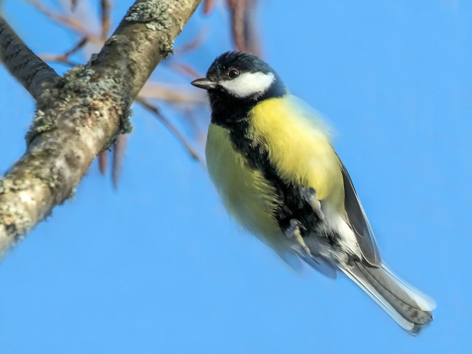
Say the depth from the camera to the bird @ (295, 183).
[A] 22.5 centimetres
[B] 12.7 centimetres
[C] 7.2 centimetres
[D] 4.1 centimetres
A

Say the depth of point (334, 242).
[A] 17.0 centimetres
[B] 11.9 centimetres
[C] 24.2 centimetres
C

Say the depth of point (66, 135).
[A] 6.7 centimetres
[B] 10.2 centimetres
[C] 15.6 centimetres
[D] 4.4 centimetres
C

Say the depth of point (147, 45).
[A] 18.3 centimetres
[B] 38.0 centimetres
A

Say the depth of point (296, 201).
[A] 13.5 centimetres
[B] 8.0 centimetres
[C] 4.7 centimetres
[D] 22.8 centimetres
D

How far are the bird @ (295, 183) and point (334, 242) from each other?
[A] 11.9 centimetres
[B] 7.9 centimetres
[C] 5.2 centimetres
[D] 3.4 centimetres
D

